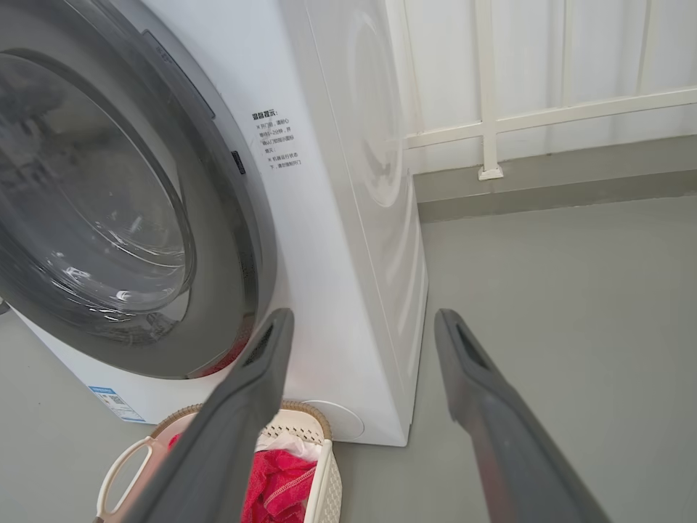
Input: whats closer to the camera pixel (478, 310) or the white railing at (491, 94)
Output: pixel (478, 310)
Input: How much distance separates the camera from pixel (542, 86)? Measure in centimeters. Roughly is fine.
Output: 103 cm
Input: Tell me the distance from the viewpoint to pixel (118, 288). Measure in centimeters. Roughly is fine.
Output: 51 cm
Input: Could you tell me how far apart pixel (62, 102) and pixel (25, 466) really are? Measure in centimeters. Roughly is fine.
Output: 82 cm
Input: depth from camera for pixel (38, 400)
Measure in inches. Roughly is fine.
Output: 35 in
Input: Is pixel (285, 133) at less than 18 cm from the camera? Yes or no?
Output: no
